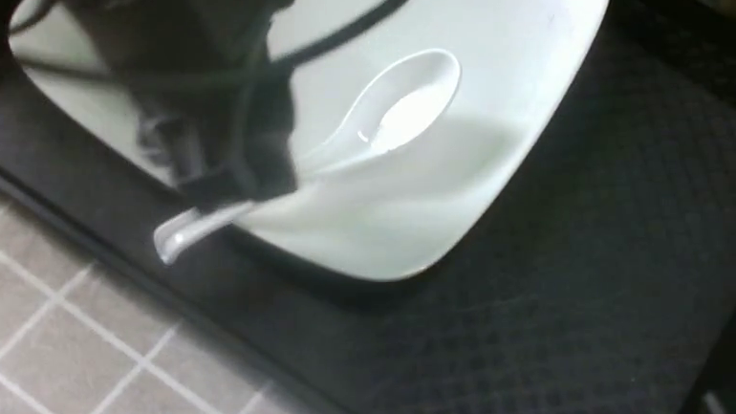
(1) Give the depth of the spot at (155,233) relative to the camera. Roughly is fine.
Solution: approx. 40 centimeters
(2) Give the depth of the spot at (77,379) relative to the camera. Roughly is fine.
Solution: approx. 39 centimeters
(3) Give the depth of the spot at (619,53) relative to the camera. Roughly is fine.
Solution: approx. 47 centimeters
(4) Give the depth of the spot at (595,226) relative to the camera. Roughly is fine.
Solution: approx. 42 centimeters
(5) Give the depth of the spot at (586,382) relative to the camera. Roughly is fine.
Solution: approx. 39 centimeters
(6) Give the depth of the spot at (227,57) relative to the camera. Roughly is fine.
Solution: approx. 29 centimeters
